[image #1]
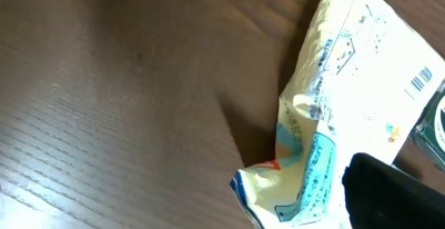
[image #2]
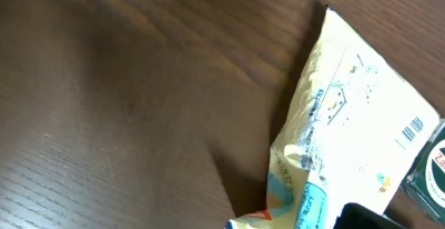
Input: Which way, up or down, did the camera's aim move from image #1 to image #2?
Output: Up.
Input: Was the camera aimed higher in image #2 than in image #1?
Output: Yes.
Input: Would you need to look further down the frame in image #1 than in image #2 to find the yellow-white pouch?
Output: No.
